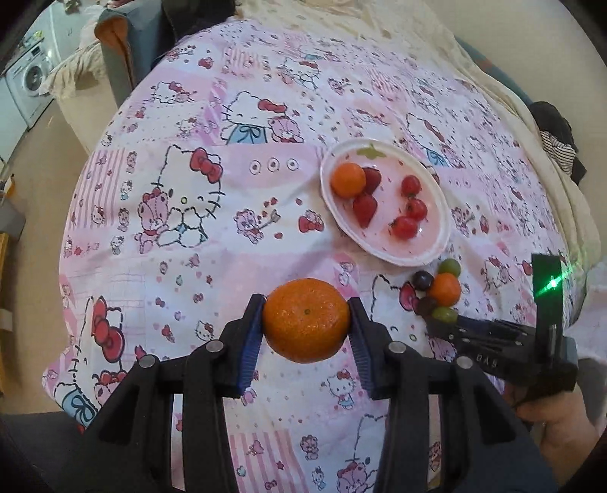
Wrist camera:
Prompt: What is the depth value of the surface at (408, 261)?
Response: I'd say 24.8 cm.

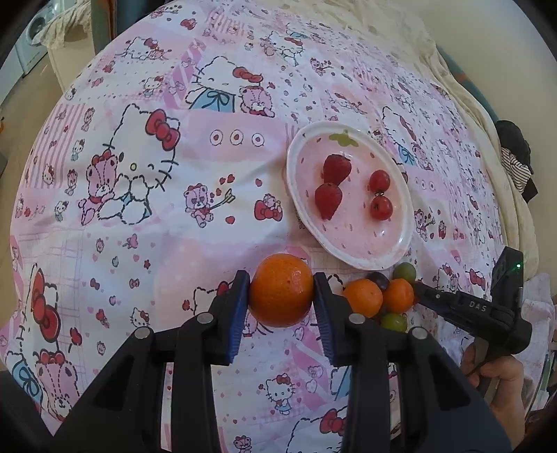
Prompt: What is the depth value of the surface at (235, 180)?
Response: I'd say 20.7 cm.

